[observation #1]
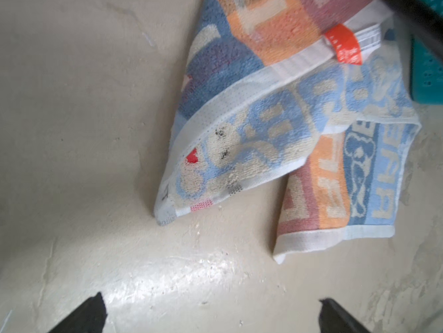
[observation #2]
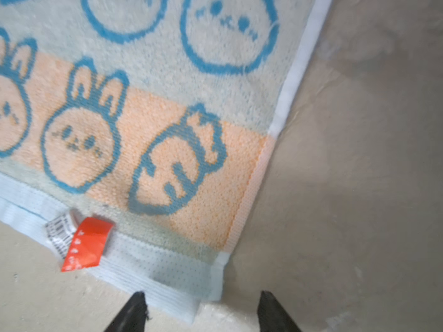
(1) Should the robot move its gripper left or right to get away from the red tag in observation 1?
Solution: Left.
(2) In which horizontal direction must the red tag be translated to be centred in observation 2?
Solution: Right.
